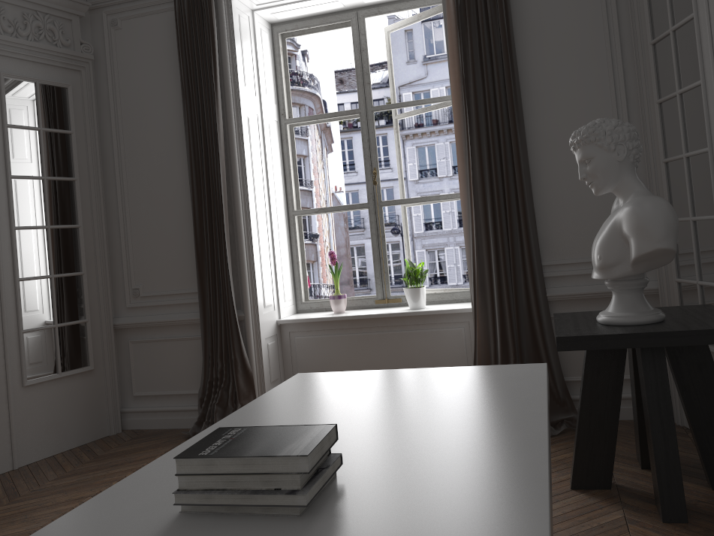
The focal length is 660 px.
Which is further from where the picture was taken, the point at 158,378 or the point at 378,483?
the point at 158,378

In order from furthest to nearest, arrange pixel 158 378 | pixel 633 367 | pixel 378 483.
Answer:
pixel 158 378 → pixel 633 367 → pixel 378 483

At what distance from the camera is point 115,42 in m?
4.86

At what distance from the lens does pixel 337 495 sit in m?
1.27

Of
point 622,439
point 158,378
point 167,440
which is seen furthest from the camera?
point 158,378

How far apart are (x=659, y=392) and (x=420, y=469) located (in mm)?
1772

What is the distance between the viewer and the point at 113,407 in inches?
192

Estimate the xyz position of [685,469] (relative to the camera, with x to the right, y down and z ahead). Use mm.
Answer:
(1553, 949, 3191)

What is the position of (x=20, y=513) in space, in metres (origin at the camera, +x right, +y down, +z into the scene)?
(-1.70, 1.24, 3.49)

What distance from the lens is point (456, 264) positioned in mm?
7830

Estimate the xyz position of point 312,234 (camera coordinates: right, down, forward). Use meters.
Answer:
(-0.54, -0.41, 8.09)

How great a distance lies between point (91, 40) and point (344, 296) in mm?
2704

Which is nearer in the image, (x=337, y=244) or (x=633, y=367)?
(x=633, y=367)

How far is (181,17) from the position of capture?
15.1 feet

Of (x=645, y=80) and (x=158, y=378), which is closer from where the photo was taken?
(x=645, y=80)

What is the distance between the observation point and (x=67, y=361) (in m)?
4.61

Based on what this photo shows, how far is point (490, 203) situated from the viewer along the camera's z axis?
410cm

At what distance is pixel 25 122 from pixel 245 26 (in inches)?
64.8

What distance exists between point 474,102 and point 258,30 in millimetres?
1935

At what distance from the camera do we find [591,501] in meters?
2.95

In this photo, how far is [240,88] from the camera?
4634mm

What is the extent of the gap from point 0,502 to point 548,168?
144 inches

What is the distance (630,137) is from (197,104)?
117 inches
